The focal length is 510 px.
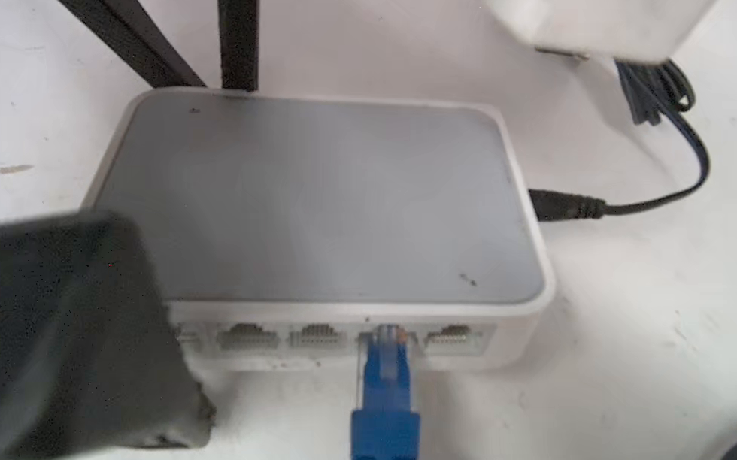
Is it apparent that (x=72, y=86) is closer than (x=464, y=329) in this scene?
No

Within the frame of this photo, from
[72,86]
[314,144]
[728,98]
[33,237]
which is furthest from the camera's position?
[728,98]

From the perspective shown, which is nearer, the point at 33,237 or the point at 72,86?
the point at 33,237

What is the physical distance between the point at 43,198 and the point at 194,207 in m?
0.058

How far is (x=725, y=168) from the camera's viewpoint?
20.4 centimetres

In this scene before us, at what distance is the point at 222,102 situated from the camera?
5.41 inches

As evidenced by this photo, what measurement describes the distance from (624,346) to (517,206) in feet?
0.211

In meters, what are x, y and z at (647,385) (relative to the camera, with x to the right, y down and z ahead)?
(0.082, 0.043, 0.147)

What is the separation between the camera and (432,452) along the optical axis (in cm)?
12.7

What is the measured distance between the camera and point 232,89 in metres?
0.145

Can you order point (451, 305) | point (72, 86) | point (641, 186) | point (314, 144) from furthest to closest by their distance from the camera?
point (641, 186)
point (72, 86)
point (314, 144)
point (451, 305)

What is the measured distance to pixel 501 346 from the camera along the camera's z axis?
11.4 cm

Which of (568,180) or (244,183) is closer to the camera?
(244,183)

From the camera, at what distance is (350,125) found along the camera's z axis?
0.137m

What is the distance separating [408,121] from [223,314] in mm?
71

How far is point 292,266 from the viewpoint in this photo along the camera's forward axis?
0.106m

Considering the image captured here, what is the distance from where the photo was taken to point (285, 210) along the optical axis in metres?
0.116

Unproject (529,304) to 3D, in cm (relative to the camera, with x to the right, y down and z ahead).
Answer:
(3.4, 1.5, 10.5)

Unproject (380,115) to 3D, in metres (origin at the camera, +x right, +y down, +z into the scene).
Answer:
(0.003, -0.030, 0.140)

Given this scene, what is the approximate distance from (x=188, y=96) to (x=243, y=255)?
0.178 feet

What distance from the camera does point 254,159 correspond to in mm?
125

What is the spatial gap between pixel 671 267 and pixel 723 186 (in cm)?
5.4

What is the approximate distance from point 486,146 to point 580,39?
7.4 cm
